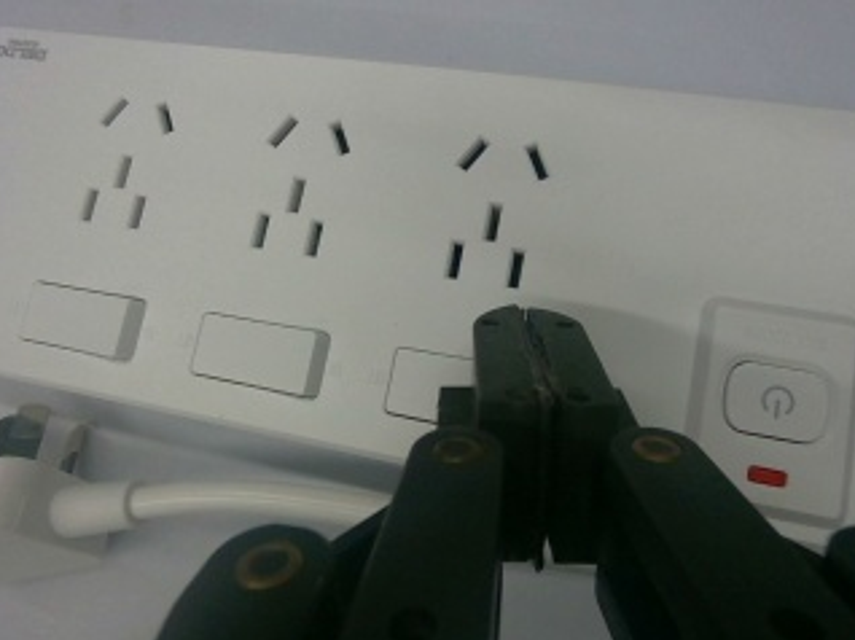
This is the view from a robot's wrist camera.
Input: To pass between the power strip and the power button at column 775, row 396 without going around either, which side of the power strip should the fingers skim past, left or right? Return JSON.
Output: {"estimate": "right"}
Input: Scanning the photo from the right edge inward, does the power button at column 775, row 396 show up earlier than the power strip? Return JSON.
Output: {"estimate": "yes"}
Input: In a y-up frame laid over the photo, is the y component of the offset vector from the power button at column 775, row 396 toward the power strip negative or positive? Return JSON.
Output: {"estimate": "positive"}
